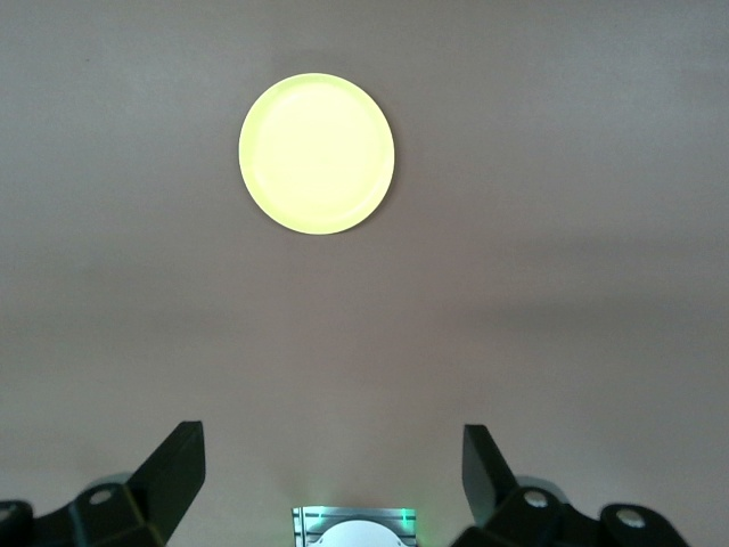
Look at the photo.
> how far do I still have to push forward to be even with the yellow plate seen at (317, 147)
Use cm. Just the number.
39.3
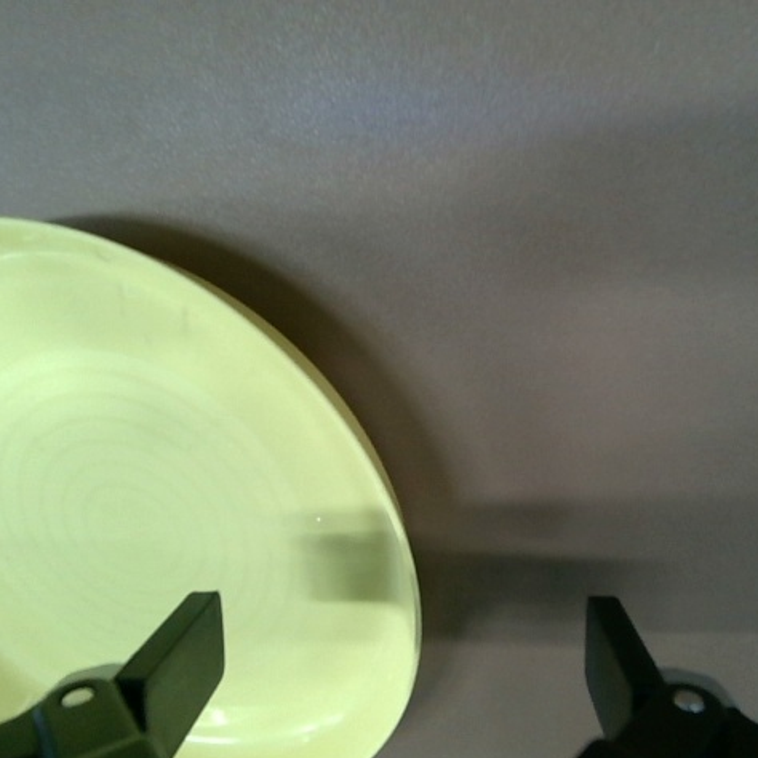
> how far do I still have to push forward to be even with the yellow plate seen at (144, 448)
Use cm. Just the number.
0.8
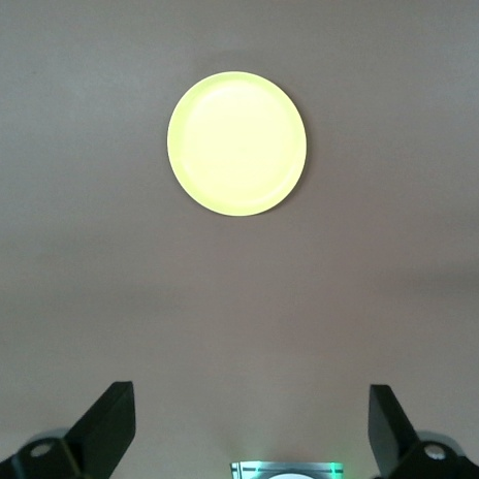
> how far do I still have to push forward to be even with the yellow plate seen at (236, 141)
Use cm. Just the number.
39.7
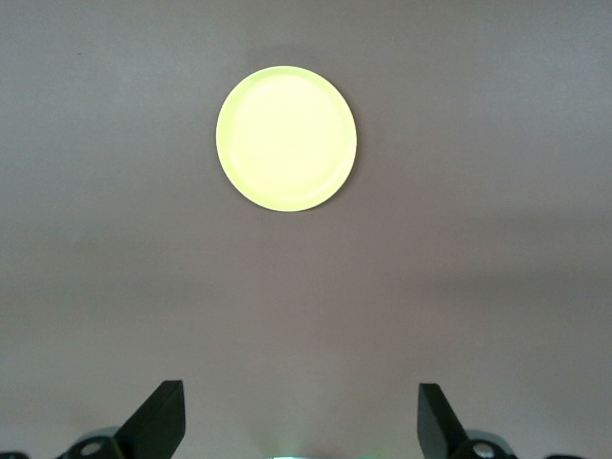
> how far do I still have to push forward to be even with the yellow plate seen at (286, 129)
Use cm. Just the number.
39.2
